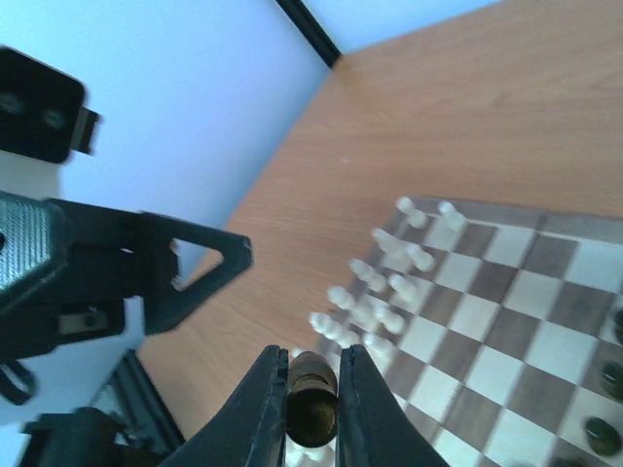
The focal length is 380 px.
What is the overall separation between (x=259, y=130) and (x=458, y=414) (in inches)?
26.16

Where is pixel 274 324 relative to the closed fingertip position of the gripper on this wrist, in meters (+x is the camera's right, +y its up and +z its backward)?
(-0.046, -0.078, -0.361)

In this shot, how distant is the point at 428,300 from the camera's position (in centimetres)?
30.9

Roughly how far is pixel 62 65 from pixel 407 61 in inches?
21.04

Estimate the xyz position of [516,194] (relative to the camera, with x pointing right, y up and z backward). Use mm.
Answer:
(184, 34, -340)

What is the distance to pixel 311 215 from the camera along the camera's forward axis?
1.764 feet

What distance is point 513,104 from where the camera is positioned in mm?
403

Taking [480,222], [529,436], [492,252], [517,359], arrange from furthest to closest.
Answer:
[480,222], [492,252], [517,359], [529,436]

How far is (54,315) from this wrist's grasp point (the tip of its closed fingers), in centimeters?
13.0

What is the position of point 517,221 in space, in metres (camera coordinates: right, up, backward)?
(0.161, 0.008, -0.296)

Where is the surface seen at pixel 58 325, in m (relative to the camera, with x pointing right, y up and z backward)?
(-0.109, -0.041, -0.163)

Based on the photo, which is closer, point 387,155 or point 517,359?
point 517,359

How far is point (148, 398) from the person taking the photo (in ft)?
1.770

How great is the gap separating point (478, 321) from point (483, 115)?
25.7cm

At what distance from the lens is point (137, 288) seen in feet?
0.659

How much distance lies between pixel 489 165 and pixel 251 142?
1.689 ft

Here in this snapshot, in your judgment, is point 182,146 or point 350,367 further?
point 182,146

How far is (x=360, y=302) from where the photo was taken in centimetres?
35.6

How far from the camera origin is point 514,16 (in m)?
0.488

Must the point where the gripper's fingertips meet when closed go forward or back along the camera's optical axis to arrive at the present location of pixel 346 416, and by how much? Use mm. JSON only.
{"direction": "back", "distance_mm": 27}

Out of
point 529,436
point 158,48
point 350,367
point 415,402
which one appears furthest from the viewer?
point 158,48

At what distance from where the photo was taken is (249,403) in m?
0.062

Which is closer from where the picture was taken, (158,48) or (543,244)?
(543,244)

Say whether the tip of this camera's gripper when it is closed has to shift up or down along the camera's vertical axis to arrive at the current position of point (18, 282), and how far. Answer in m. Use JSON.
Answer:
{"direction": "up", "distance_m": 0.020}

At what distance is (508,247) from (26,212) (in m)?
0.295

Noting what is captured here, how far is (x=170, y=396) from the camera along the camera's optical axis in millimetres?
512

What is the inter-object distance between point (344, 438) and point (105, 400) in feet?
2.286
